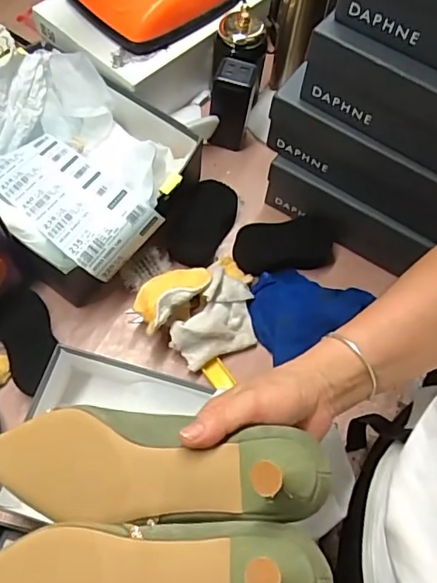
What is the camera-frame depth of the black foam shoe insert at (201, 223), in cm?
72.3
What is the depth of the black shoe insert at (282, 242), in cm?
71.6
